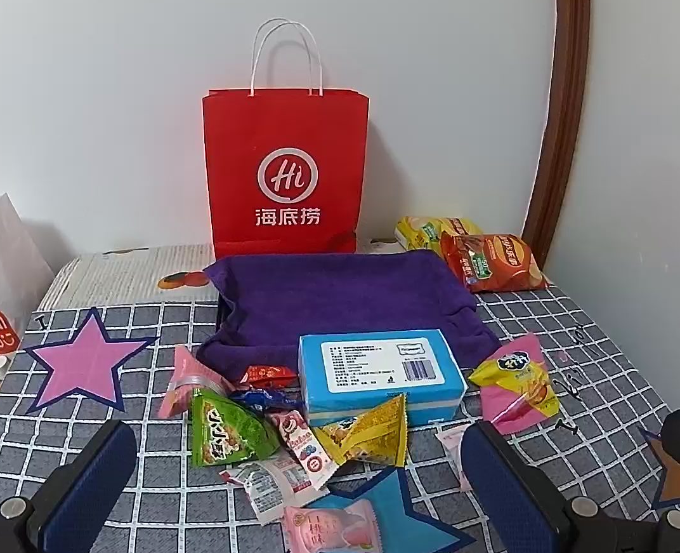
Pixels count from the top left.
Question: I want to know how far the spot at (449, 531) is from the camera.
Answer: 26.9 centimeters

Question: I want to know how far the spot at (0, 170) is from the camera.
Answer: 48.0 centimeters

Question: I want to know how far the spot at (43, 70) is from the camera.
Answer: 43.1 centimeters

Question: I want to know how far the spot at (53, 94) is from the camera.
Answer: 46.0 centimeters

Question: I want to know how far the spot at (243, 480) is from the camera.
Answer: 28.1 centimeters

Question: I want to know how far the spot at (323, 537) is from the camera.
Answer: 24.5 centimeters

